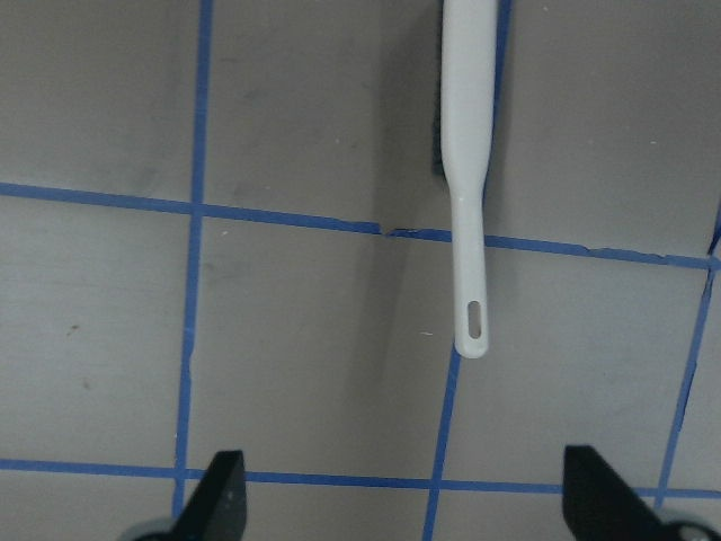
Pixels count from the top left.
> Is the spot at pixel (406, 479) nearer the camera than the spot at pixel (35, 216) is? Return a boolean.
false
> Would the spot at pixel (139, 56) be farther from the viewpoint than the spot at pixel (616, 494)? Return a boolean.
true
> The spot at pixel (406, 479) is how far from the spot at pixel (139, 56)?
~43.6 cm
> The spot at pixel (54, 438) is less than 100 cm from camera, true? Return a boolean.
true
